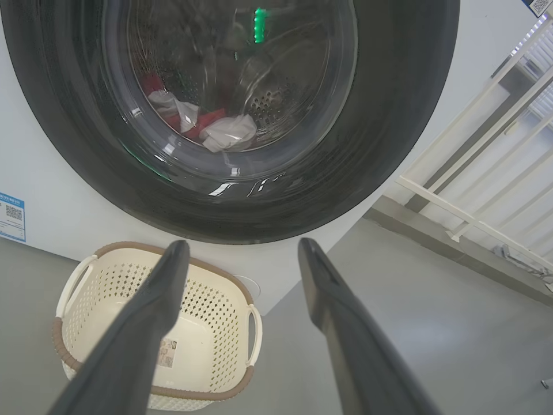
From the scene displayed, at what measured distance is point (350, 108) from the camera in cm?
35.9

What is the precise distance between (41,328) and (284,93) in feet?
1.82

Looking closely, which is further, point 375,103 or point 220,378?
point 220,378

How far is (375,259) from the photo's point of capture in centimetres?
124.5

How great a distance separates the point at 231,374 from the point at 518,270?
2.24 metres

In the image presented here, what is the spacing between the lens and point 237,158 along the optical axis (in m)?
0.46

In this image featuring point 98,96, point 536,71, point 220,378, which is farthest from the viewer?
point 536,71

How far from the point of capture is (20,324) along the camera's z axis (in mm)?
399

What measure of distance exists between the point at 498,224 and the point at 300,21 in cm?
190.7

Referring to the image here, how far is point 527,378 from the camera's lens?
3.758 feet

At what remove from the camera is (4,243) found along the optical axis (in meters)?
0.47

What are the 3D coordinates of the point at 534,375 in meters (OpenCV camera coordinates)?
(1.071, 0.696, 1.187)

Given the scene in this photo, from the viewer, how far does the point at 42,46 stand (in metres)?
0.28

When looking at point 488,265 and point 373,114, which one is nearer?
point 373,114

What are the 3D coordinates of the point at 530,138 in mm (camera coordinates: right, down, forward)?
(1231, -334, 1472)

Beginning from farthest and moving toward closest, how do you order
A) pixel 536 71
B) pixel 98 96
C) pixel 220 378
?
pixel 536 71 → pixel 220 378 → pixel 98 96

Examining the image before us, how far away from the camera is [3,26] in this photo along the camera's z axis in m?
0.26

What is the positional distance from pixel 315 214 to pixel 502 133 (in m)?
1.57

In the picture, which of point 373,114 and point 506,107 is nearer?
point 373,114

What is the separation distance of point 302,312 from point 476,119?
4.540 feet

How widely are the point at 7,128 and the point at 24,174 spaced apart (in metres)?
0.07

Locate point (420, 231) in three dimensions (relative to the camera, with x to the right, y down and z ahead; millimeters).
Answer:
(785, 136, 1625)

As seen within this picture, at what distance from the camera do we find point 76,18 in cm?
28.1
